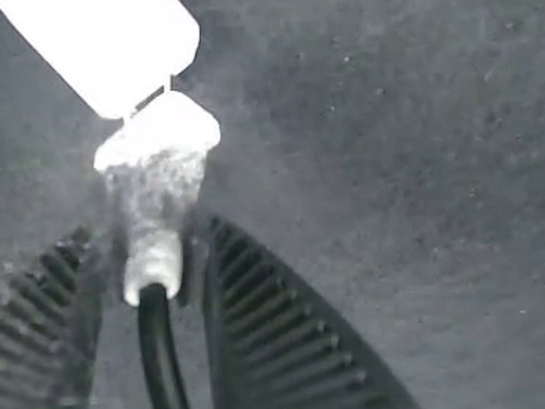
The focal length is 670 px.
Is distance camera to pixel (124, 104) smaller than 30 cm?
Yes.

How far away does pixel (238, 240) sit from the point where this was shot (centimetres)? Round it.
12 cm from the camera.

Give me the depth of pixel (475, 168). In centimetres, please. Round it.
About 19 cm from the camera.

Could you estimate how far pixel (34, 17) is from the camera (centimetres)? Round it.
I'd estimate 15 cm.

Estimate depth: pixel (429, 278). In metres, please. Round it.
It's roughly 0.21 m from the lens.

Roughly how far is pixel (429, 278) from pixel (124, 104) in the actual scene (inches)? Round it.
Roughly 4 in in a straight line.

